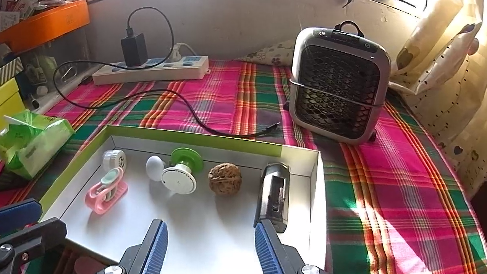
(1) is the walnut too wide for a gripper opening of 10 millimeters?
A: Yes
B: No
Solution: A
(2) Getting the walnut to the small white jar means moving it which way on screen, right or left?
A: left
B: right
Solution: A
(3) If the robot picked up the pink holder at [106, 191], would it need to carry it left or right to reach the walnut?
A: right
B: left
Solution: A
